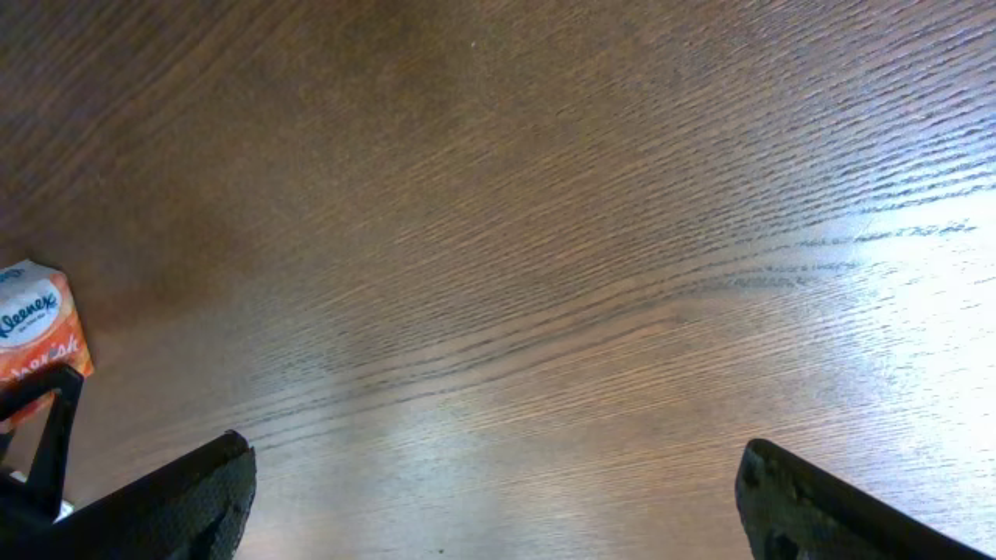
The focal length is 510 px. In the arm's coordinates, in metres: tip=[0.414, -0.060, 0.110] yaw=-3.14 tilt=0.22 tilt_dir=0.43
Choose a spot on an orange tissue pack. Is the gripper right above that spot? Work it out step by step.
Orange tissue pack: pixel (42, 341)
Going straight down, the gripper lands at: (555, 222)
Gap right in the image ≈ -0.262 m
Gap up in the image ≈ -0.083 m
Image right, in the arm's axes = (cos(yaw), sin(yaw)) = (cos(-3.14), sin(-3.14)) = (-1.000, -0.002)
Image up, in the arm's axes = (-sin(yaw), cos(yaw)) = (0.002, -1.000)
Move = gap right × image right + gap up × image up = -0.262 × (-1.000, -0.002) + (-0.083) × (0.002, -1.000) = (0.262, 0.084) m
Target = tip + move = (0.414, -0.060) + (0.262, 0.084) = (0.676, 0.024) m
Length of the move = √(0.262² + 0.084²) = 0.275 m
Lined up (within 0.02 m)? 0.275 ≥ 0.02, so no
